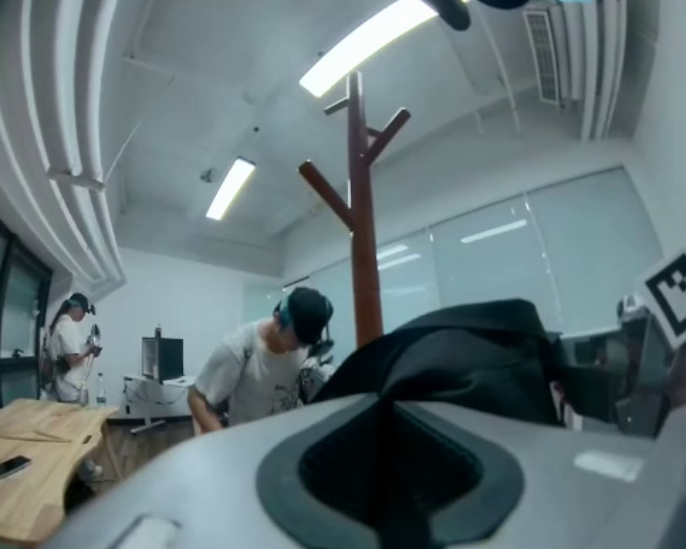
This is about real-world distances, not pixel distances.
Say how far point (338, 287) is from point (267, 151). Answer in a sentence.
It's about 2.19 meters.
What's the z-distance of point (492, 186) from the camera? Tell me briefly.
Roughly 1.99 meters from the viewpoint.
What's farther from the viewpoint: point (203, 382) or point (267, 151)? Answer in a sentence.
Point (267, 151) lies farther out.
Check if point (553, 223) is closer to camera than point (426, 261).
yes
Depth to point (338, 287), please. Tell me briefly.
Estimated at 3.41 meters.
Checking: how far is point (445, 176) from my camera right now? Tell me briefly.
Close to 2.44 meters.
